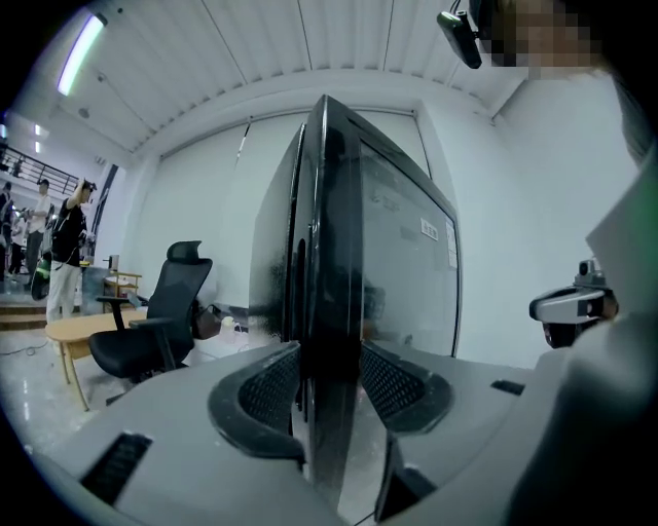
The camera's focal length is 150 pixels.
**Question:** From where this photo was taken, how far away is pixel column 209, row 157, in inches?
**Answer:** Its depth is about 49.8 in.

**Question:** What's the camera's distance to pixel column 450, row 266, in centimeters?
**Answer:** That's 20.2 cm.

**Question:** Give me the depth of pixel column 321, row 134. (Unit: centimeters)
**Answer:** Approximately 10.0 cm.

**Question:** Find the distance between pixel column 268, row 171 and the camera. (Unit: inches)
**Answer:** The depth is 46.0 in.

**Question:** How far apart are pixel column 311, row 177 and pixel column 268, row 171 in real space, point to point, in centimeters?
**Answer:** Straight line: 139.2 cm.

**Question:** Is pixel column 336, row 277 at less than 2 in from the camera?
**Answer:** no

